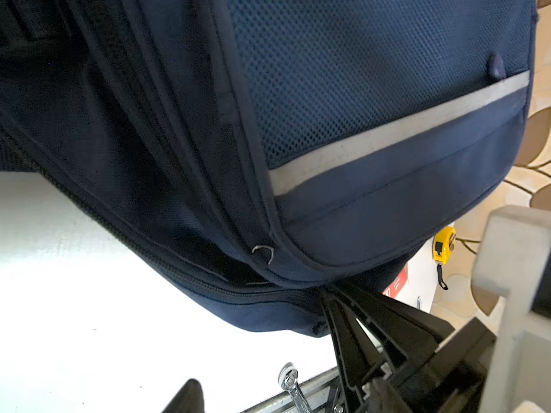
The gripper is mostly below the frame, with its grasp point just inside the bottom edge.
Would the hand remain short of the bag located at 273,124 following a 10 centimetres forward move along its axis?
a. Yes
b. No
b. No
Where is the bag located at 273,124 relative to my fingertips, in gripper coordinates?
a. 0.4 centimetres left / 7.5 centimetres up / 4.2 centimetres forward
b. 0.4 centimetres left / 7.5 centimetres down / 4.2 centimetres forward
a. 0.4 centimetres left / 7.5 centimetres up / 4.2 centimetres forward
